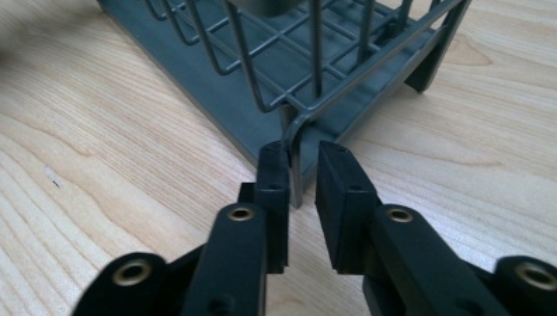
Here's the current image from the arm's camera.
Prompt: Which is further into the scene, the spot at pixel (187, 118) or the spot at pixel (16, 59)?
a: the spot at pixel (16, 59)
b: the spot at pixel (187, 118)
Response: a

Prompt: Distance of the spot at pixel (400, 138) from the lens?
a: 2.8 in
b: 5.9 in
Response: b

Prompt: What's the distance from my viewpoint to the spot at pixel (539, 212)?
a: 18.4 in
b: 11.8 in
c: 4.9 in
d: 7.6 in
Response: c

